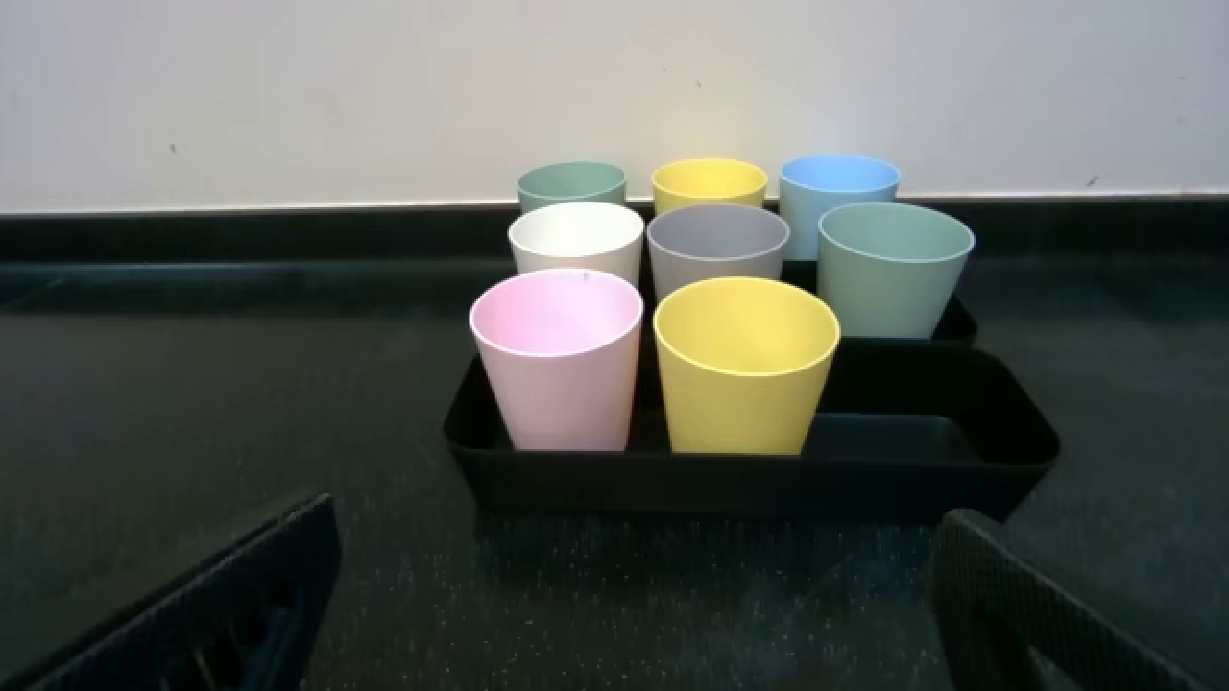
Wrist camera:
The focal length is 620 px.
> What's the grasp width for the pink cup?
A. 7 mm B. 68 mm C. 15 mm D. 32 mm
B.
> the depth at the pink cup?
A. 114 mm B. 248 mm C. 1180 mm D. 541 mm
B.
